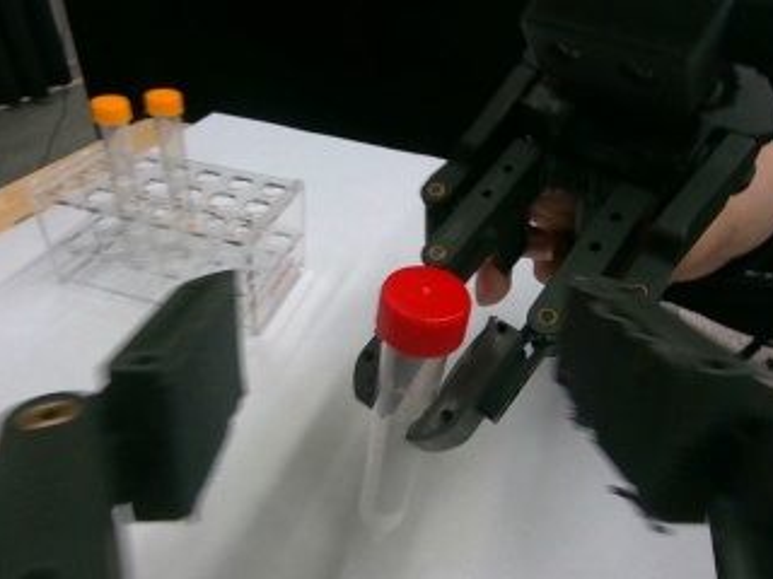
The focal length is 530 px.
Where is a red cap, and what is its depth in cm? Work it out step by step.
Pixel: (426, 295)
Edges: (380, 311), (469, 311)
Span in the image = 469 - 380 = 89 px
Real span ≈ 2.0 cm
Distance from the camera = focal length * real span / span in the image = 530 * 2.0 / 89 = 11.9 cm
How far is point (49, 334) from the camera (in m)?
0.327
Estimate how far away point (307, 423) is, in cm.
28.4
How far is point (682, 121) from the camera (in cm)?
14.4
